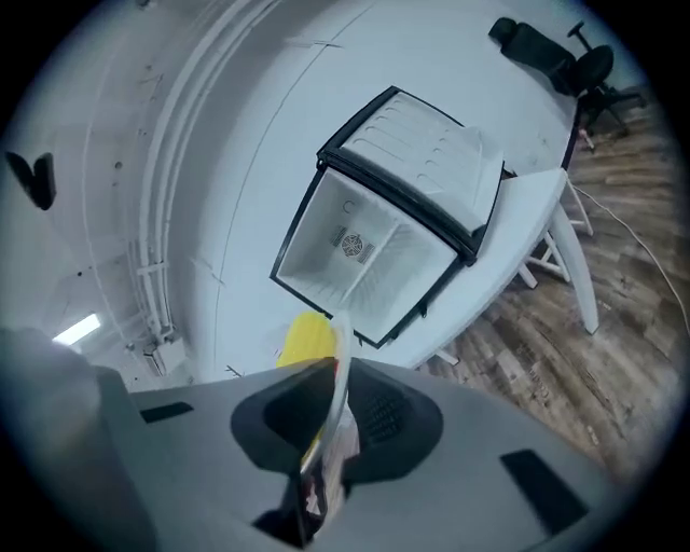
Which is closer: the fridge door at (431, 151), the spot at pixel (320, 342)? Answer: Looks like the spot at pixel (320, 342).
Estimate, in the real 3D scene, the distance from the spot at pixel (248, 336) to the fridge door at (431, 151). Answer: Roughly 2.151 metres in a straight line.
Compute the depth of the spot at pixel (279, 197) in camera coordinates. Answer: I'd estimate 1.083 metres.
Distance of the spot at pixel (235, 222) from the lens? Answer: The depth is 1.256 metres.
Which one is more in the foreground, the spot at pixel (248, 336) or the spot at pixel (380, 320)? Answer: The spot at pixel (380, 320), by the look of it.
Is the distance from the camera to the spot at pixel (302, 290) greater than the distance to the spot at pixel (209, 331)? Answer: nope
